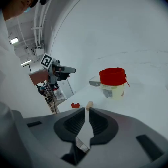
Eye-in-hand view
From the camera's viewpoint, is the spot at (84,71) closer in than the tan block seen at (89,104)?
no
From the camera's viewpoint, is the spot at (112,120) closer in than the spot at (114,60)?
yes
From the camera's viewpoint, is the spot at (113,57) closer in than the spot at (79,64)?
yes
In this picture, how far from the camera is the spot at (46,81)?
0.252 meters
Depth to the spot at (87,108), please.
0.291 meters
